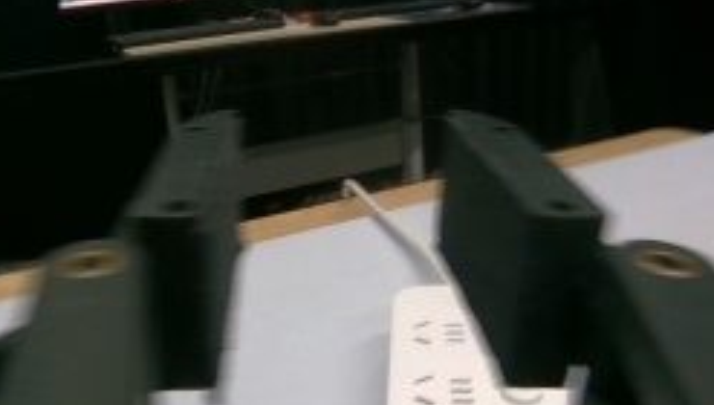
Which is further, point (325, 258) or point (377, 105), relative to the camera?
point (377, 105)

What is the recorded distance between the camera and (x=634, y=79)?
4.799ft

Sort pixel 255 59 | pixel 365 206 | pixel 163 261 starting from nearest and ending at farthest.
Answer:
pixel 163 261 → pixel 365 206 → pixel 255 59

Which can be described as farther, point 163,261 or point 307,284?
point 307,284

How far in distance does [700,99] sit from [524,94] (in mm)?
1397

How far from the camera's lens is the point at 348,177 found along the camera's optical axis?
2.15 meters

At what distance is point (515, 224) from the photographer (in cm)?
8.6

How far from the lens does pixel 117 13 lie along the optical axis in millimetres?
1715

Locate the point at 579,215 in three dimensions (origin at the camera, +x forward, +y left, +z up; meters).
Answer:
(0.083, -0.028, -0.002)

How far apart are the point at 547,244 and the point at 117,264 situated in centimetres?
5.4

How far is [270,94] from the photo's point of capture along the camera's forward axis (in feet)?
7.28

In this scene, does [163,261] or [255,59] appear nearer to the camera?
[163,261]

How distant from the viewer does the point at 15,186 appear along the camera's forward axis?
1912 millimetres

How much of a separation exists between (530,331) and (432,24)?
1.43 metres

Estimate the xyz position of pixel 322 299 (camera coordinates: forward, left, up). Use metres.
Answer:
(0.394, 0.022, -0.061)

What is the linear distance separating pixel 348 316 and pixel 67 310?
0.31 metres

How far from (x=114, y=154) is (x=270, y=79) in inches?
23.56

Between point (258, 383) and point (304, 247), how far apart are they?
16.8 cm

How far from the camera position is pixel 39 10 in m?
1.79

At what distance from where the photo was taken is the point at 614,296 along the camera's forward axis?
0.253 feet

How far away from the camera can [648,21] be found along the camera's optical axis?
139.3 centimetres

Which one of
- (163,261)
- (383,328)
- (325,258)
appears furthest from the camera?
(325,258)

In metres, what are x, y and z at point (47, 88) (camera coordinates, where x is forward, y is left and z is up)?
(1.074, 0.555, 0.205)
